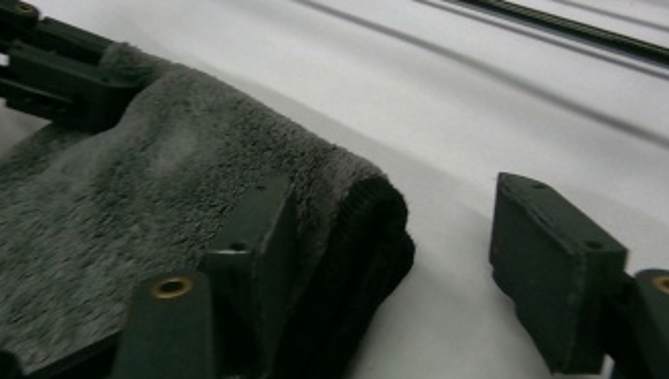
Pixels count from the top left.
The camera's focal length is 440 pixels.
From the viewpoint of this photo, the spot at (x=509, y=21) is 15.0 cm away.
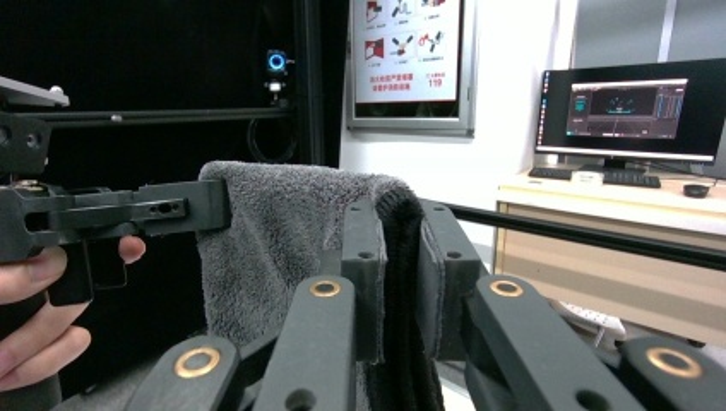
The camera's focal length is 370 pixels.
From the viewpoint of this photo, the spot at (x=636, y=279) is 122.8 cm away.
